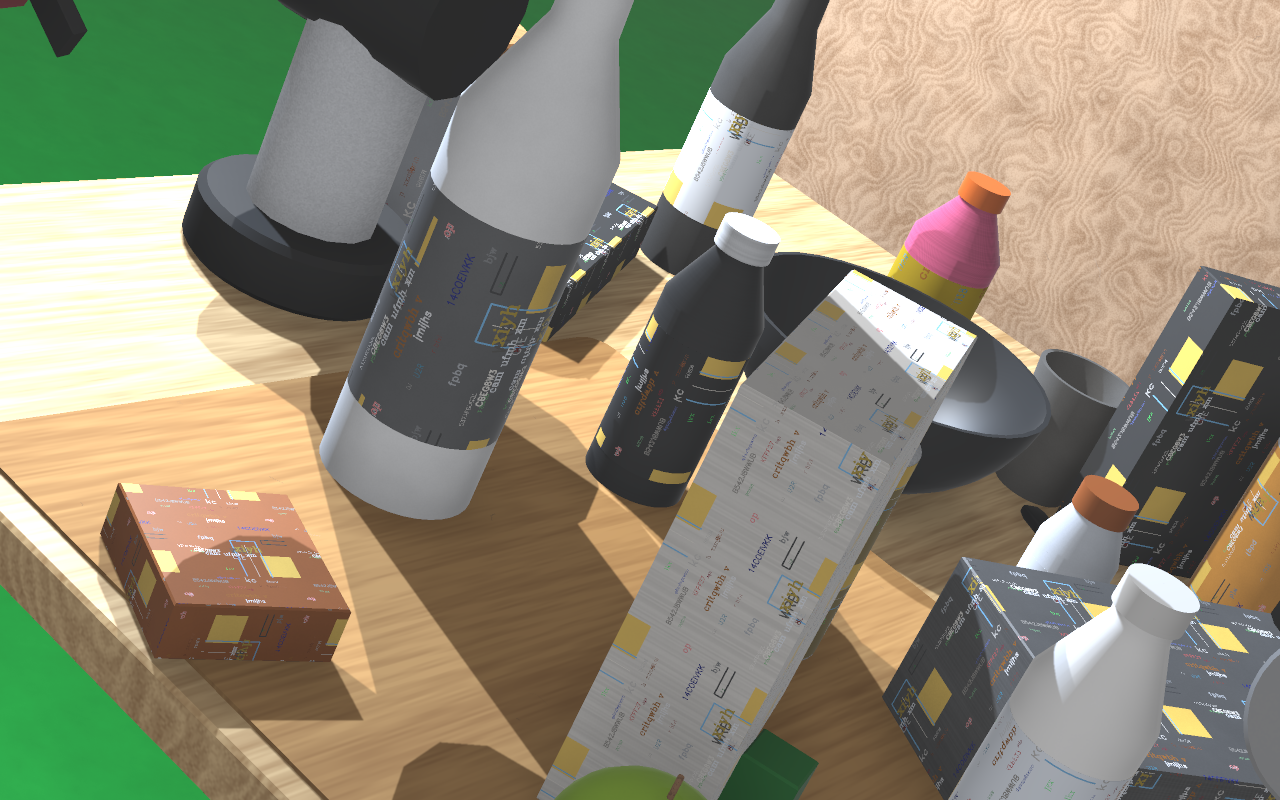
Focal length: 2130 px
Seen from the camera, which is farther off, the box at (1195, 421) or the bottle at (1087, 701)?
box

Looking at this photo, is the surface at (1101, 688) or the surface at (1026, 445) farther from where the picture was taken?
surface at (1026, 445)

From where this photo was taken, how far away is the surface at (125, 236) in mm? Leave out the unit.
1113

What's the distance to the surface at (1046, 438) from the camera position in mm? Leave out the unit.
1275

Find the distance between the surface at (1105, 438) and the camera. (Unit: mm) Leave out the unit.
1255

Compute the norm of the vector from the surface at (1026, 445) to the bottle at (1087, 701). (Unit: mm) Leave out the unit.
398

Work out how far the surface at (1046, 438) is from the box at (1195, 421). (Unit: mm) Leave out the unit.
92

